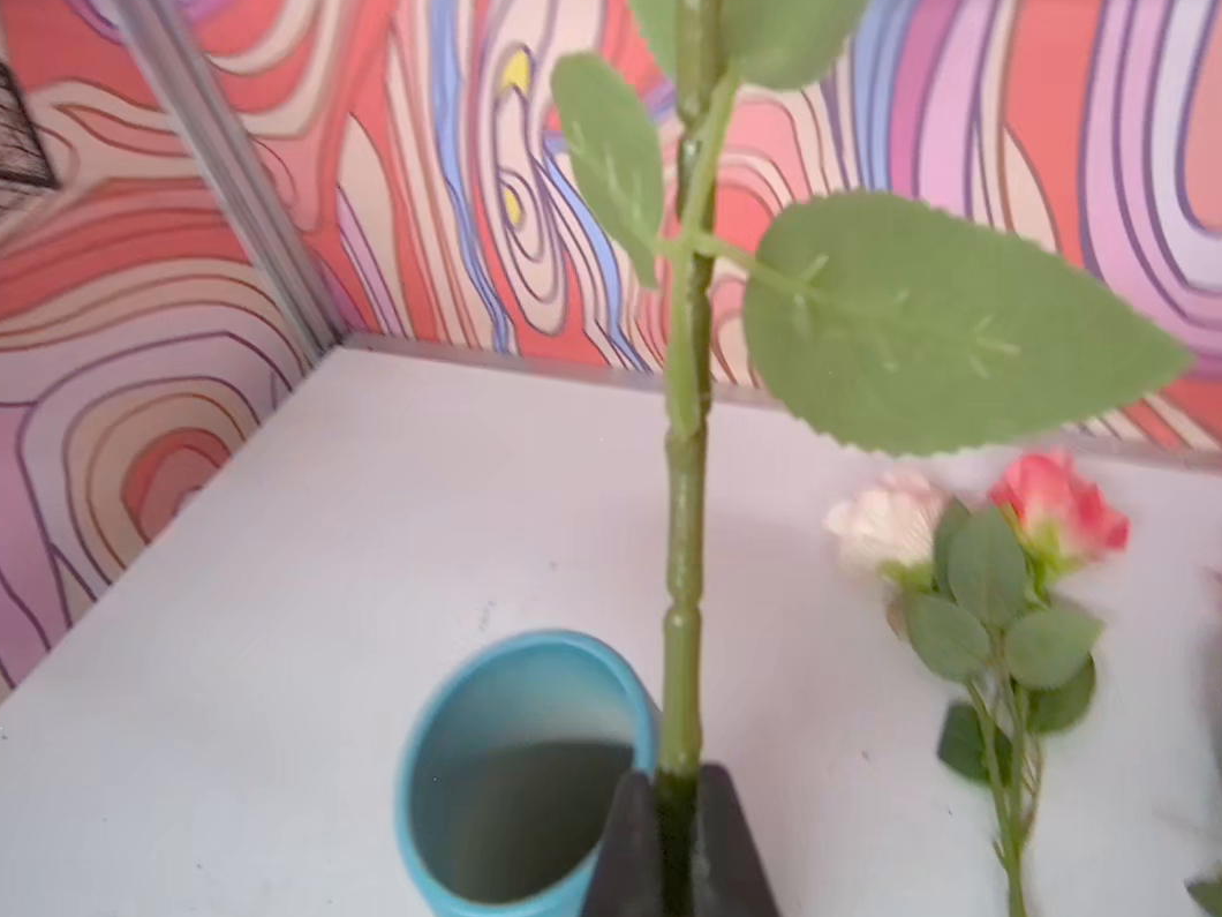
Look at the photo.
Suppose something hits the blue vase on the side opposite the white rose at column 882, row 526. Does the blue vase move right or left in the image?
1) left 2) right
2
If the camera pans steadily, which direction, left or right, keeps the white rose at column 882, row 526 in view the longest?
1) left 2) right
2
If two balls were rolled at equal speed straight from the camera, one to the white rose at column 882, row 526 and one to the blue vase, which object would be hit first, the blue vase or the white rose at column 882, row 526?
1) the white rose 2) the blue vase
2
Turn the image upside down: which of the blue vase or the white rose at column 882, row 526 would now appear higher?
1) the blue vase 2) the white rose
1
